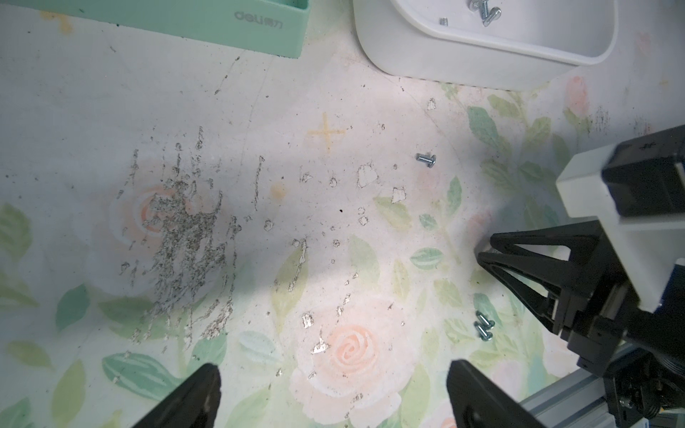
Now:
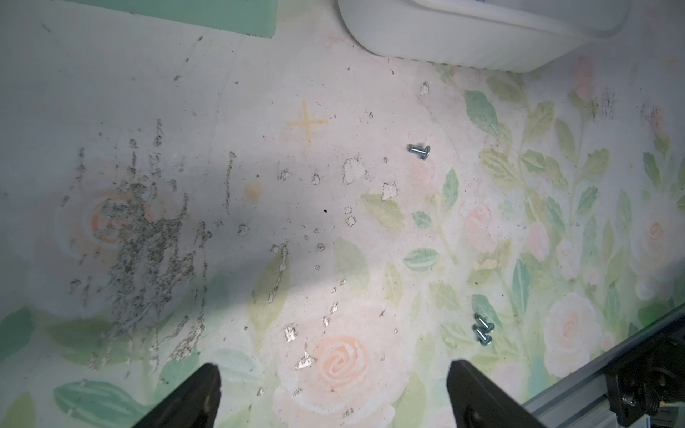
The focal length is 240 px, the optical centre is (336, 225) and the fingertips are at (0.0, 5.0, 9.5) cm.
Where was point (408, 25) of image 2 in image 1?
[417, 50]
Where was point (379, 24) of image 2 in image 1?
[391, 49]
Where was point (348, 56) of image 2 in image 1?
[363, 75]
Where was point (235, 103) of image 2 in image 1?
[265, 114]
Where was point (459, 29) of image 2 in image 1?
[463, 54]
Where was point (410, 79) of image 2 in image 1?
[419, 96]
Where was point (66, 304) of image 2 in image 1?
[116, 284]
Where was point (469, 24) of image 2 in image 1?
[471, 51]
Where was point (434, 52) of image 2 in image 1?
[440, 73]
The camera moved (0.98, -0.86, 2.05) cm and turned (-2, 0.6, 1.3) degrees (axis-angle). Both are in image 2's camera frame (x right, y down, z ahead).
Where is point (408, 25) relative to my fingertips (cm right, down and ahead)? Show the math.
In image 1: (417, 50)
Lens distortion: small
Corrected for the turn = (417, 50) rotated by (2, -0.6, -1.3) degrees = (412, 36)
Parallax in y = 36 - 25 = 11 px
Pixels from centre = 36 - 225 = -189 px
Depth = (focal length * move down - pixels from centre * move ahead) / parallax = (240 * (-0.86) - (-189) * 2.05) / 11 = (-206.4 - (-387.45)) / 11 = 181.05 / 11 = 16.5 cm
Right of the camera: about 5.0 cm
Down from the camera: about -13.0 cm
From the fingertips = (right, down, depth) - fingertips = (5.0, -13.0, 16.5) - (0.0, 5.0, 9.5) = (5.0, -18.0, 7.0) cm
Between the fingers? no
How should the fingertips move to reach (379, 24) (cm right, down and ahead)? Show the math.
In image 1: (391, 49)
Lens distortion: small
Corrected for the turn = (391, 49) rotated by (2, -0.6, -1.3) degrees = (386, 35)
Parallax in y = 35 - 24 = 11 px
Pixels from centre = 35 - 225 = -190 px
Depth = (focal length * move down - pixels from centre * move ahead) / parallax = (240 * (-0.86) - (-190) * 2.05) / 11 = (-206.4 - (-389.5)) / 11 = 183.1 / 11 = 16.6 cm
Right of the camera: about 3.0 cm
Down from the camera: about -13.1 cm
From the fingertips = (right, down, depth) - fingertips = (3.0, -13.1, 16.6) - (0.0, 5.0, 9.5) = (3.0, -18.1, 7.1) cm
Between the fingers? no
